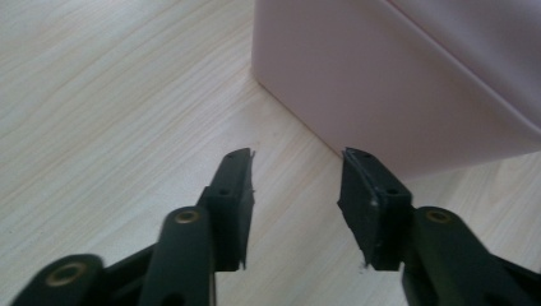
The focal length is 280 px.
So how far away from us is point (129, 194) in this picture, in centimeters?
Maybe 18.5 centimeters.
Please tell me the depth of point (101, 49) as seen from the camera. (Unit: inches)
Close to 8.3 inches.
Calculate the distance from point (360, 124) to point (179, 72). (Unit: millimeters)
The distance is about 140 millimeters.
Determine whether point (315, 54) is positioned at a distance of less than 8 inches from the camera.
Yes.
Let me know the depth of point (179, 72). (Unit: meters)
Its depth is about 0.212 meters.
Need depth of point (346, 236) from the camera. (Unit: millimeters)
Somewhere near 195 millimeters.
